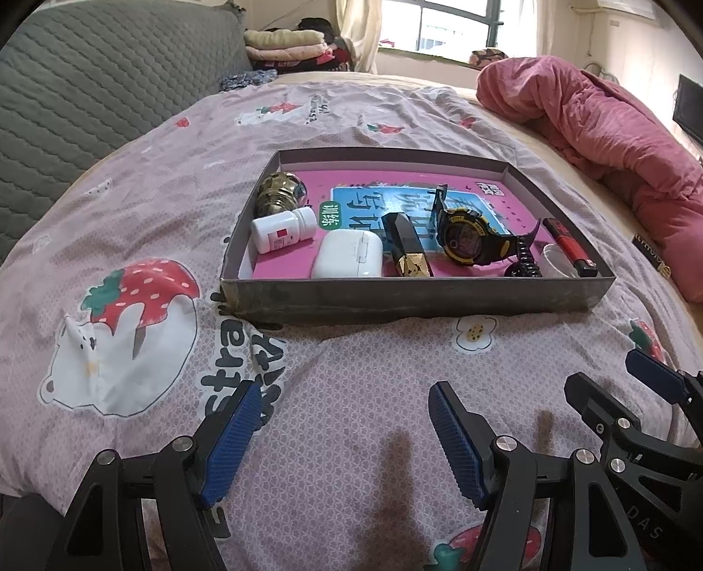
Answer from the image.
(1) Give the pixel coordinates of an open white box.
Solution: Not visible.
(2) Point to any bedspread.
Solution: (x=353, y=363)
